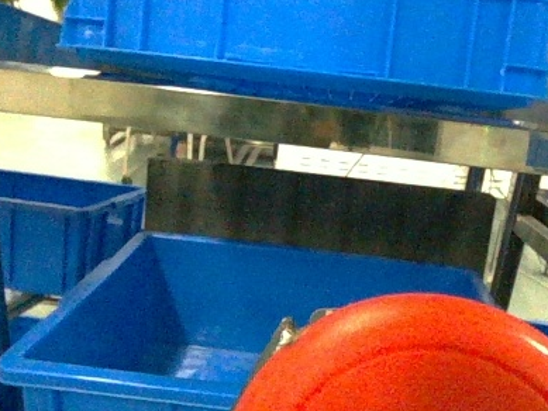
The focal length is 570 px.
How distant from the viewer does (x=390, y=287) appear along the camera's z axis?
0.760 metres

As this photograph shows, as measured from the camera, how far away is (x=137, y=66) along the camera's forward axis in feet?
1.564

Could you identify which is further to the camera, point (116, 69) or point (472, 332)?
point (116, 69)

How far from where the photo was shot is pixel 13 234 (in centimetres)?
101.6

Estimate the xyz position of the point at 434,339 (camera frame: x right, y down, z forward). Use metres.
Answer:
(0.025, 0.021, 0.087)

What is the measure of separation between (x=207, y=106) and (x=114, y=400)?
9.96 inches

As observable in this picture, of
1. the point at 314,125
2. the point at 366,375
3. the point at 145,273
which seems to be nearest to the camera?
the point at 366,375

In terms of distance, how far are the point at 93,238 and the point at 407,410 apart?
1.025 m

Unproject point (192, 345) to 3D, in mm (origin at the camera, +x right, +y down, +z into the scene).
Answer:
(-114, 198, 814)

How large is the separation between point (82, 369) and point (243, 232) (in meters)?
0.350

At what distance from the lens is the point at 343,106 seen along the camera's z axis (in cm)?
45.0

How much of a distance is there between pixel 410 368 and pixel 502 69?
0.429m

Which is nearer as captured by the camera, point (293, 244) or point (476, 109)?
point (476, 109)

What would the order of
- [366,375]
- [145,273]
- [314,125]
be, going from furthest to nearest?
[145,273] → [314,125] → [366,375]

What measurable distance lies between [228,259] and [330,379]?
71.4cm

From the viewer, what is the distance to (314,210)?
0.778 meters

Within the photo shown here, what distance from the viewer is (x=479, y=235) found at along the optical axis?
753 millimetres

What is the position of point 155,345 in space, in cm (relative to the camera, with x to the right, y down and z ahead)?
(-15.7, 18.9, 78.1)

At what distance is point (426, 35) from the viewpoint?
447 mm

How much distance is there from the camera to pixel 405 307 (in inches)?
3.07

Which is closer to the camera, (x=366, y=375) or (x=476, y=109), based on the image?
(x=366, y=375)

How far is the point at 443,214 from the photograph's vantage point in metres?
0.754
